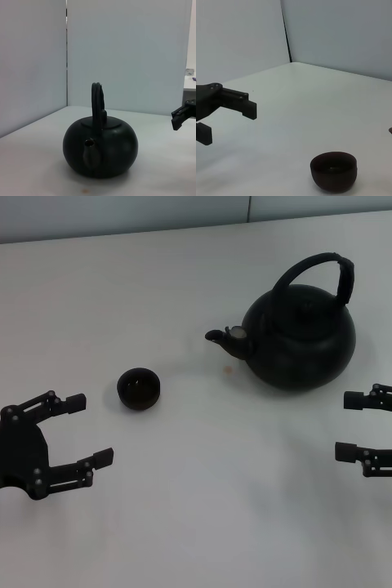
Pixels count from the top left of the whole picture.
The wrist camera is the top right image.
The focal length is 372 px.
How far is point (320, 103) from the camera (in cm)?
69.6
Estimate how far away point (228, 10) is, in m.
0.962
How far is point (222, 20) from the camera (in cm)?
96.0
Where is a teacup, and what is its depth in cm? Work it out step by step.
Position in the image: (333, 172)
Edges: (311, 172), (357, 172)
Size in pixels = 357 - 311 = 46 px
Physical size ≈ 4.8 cm
Depth = focal length × physical size / size in pixels = 372 × 4.8 / 46 = 38.8 cm
